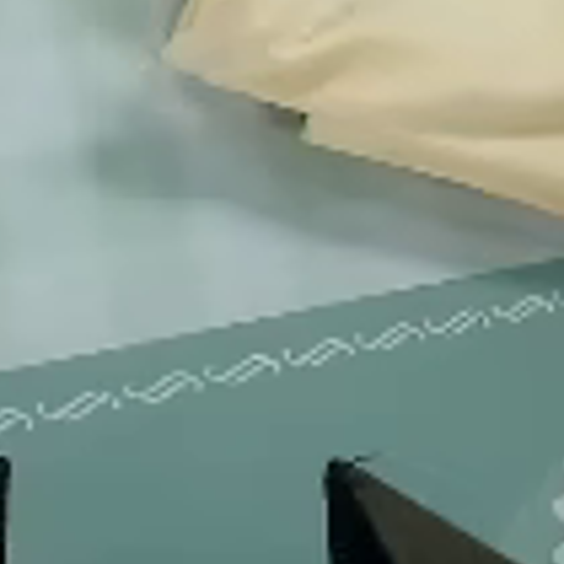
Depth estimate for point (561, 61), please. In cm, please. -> Its depth is about 57.7 cm.
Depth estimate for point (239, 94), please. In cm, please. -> Its depth is about 51.3 cm.
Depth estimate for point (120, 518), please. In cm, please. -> Its depth is about 46.9 cm.
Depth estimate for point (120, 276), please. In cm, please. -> Its depth is about 48.1 cm.
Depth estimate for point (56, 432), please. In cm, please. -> Its depth is about 46.1 cm.
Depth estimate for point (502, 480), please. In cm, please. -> Its depth is about 55.0 cm.
